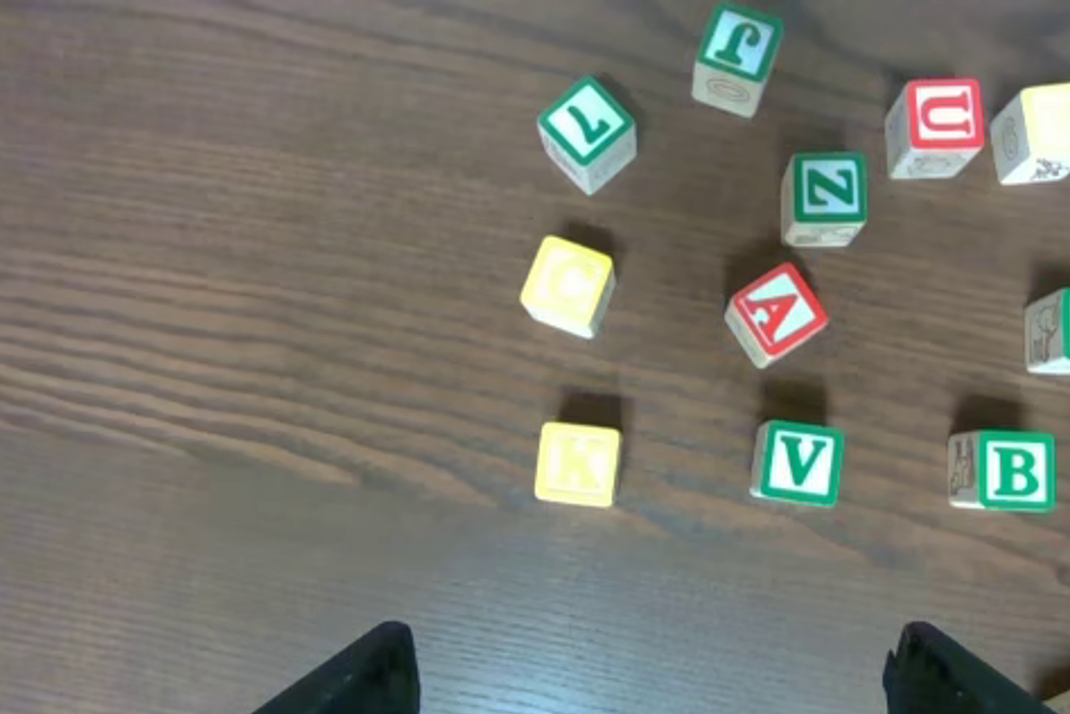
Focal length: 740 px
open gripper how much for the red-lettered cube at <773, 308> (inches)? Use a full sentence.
The span of the red-lettered cube at <773, 308> from edge to edge is 1.4 inches.
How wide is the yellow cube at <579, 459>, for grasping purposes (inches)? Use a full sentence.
The breadth of the yellow cube at <579, 459> is about 1.2 inches.
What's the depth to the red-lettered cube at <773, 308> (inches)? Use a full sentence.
The red-lettered cube at <773, 308> has a depth from the camera of 11.4 inches.
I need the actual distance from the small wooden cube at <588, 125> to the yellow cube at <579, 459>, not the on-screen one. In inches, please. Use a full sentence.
The vector from the small wooden cube at <588, 125> to the yellow cube at <579, 459> has a length of 5.3 inches.
